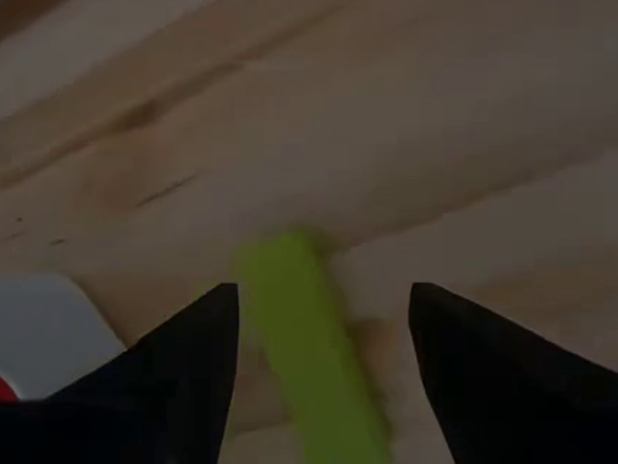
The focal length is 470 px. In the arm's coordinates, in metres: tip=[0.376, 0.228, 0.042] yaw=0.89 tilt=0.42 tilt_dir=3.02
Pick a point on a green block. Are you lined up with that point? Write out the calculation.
Green block: pixel (288, 290)
Where the gripper would land: (344, 285)
Gap right in the image ≈ -0.017 m
Gap up in the image ≈ -0.002 m
Image right, in the arm's axes = (cos(yaw), sin(yaw)) = (cos(0.89), sin(0.89)) = (0.629, 0.777)
Image up, in the arm's axes = (-sin(yaw), cos(yaw)) = (-0.777, 0.629)
Move = gap right × image right + gap up × image up = -0.017 × (0.629, 0.777) + (-0.002) × (-0.777, 0.629) = (-0.009, -0.014) m
Goal = tip + move = (0.376, 0.228) + (-0.009, -0.014) = (0.367, 0.214) m
Length of the move = √((-0.009)² + (-0.014)²) = 0.017 m
Lined up (within 0.02 m)? 0.017 < 0.02, so yes
